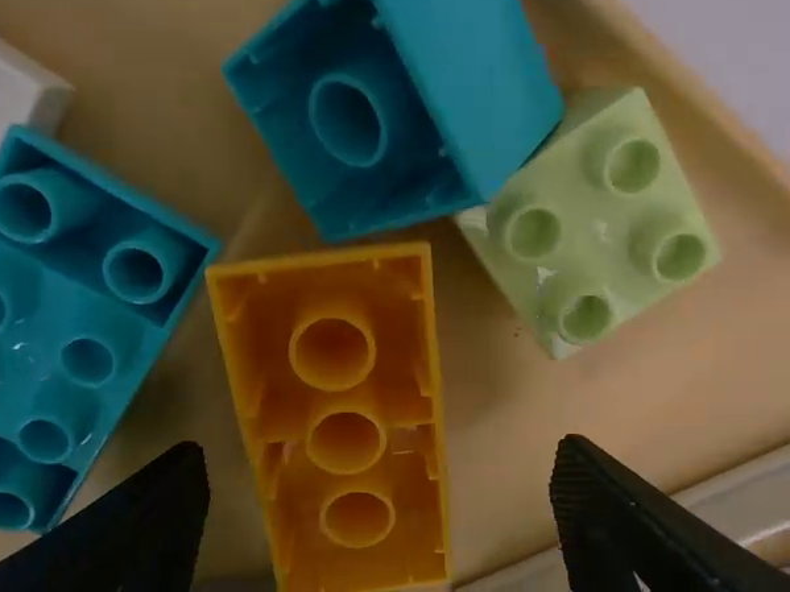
- Guess how far the orange block seen at <408, 538> is from the lens. I need it in inches. Number only.
= 3.7
- From the wrist cam's point of view, where is the blue block seen at <474, 65> relative to the gripper's aim, horizontally and vertically? I need it in inches.
= right 0.4, up 2.7
- Which way should you move, and how far in each direction, so you point directly at the pale green block seen at <604, 228>? I need it in inches.
= right 1.3, up 1.8
